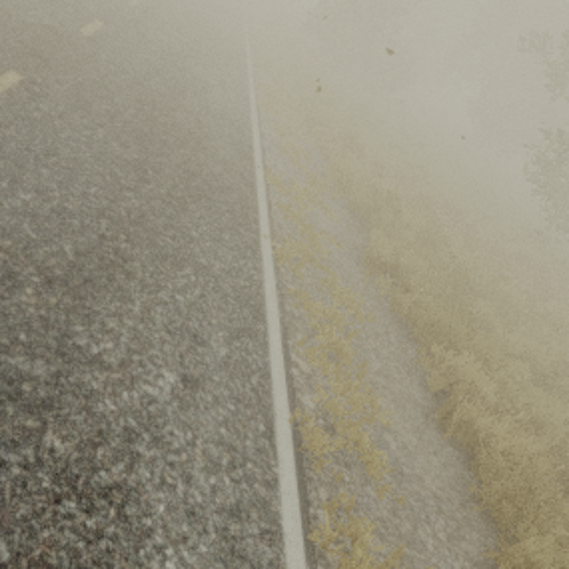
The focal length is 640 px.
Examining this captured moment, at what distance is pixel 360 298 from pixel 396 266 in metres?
2.07

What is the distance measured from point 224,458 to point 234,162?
5.99 meters

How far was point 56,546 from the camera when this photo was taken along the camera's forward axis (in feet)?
10.6

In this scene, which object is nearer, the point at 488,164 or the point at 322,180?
the point at 322,180

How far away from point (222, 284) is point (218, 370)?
1.32 m

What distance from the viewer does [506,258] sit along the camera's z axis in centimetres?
1596

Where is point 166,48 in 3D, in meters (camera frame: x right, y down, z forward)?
(-2.51, -5.04, 12.83)

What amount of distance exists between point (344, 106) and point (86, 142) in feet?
51.7

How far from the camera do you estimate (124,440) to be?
3999 mm

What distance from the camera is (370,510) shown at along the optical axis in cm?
546

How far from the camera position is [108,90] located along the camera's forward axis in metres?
8.53

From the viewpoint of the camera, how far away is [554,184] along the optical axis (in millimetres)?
18744

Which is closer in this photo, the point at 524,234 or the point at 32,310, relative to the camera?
the point at 32,310

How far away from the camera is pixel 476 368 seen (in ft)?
25.7

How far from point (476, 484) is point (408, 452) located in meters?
0.85

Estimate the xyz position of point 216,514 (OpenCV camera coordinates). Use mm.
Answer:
(-424, 1320, 4099)

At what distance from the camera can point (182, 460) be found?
422cm

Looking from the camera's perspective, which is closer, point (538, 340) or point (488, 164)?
point (538, 340)

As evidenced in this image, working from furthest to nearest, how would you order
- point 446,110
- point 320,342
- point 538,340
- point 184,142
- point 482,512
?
point 446,110
point 538,340
point 184,142
point 320,342
point 482,512

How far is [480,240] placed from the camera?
15872 millimetres

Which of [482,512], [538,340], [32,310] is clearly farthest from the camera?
[538,340]

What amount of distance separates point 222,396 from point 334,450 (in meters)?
1.18

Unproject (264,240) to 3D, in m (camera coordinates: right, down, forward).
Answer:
(-0.26, -0.59, 8.02)
